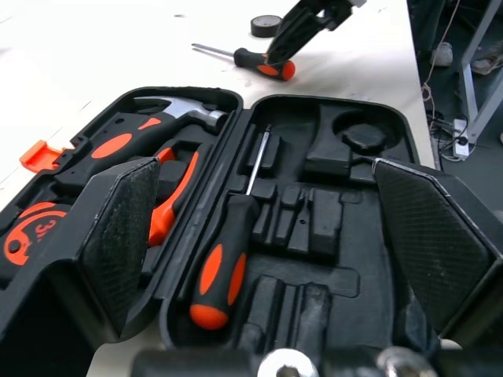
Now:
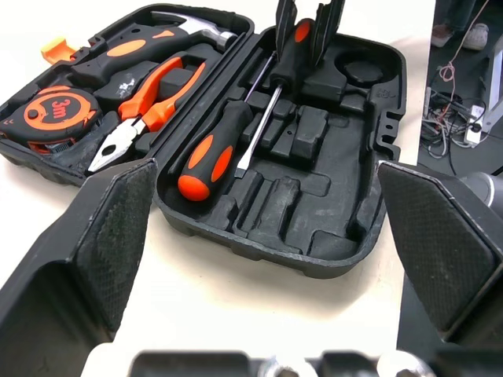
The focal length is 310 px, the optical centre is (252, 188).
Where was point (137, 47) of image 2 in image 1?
[123, 143]
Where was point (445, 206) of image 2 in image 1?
on the gripper
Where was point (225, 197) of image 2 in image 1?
[249, 327]
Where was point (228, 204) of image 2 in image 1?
[252, 334]
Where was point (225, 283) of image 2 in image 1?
out of view
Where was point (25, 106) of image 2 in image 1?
[5, 237]
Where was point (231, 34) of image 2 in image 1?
[221, 114]
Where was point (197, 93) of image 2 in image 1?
[196, 192]
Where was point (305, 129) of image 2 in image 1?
[321, 221]
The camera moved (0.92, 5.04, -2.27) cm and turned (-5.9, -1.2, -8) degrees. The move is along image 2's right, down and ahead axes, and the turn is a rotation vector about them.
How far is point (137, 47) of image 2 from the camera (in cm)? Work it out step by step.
In image 1: (123, 143)
Lens distortion: small
With the camera's turn undone = (123, 143) rotated by (5.9, 1.2, 8) degrees = (137, 93)
Parallax in y = 93 - 47 = 46 px
Pixels from centre = 93 - 188 = -95 px
Depth = (focal length · move down - pixels from centre · move ahead) / parallax = (310 · 5.04 - (-95) · (-2.27)) / 46 = (1562.4 - 215.65) / 46 = 1346.75 / 46 = 29.3 cm
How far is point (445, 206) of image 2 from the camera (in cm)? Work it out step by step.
In image 1: it moves with the camera, so can't triangulate
Depth by eye ≈ 6.7 cm
